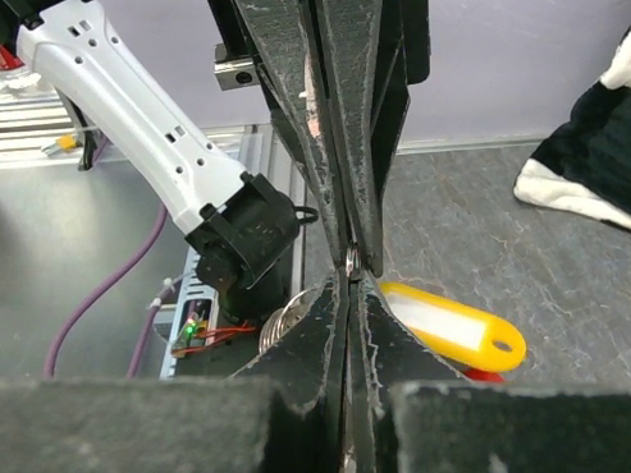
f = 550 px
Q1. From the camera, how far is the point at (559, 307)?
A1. 20.6 inches

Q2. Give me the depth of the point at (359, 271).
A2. 5.6 inches

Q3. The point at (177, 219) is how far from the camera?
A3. 17.9 inches

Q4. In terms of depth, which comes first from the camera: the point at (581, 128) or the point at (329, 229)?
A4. the point at (329, 229)

